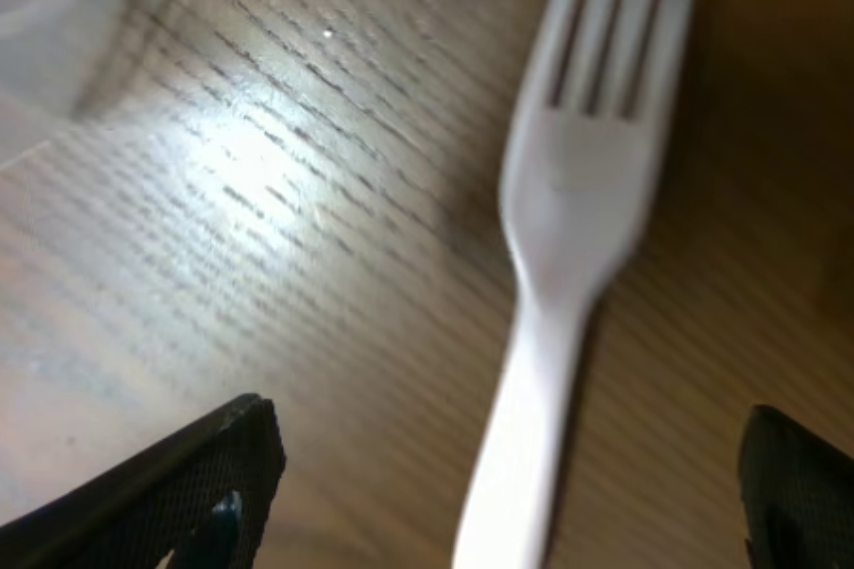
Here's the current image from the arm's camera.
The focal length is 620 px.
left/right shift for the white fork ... 1.6 cm right.
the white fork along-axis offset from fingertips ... 3.5 cm.
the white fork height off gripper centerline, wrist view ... 4.4 cm up.
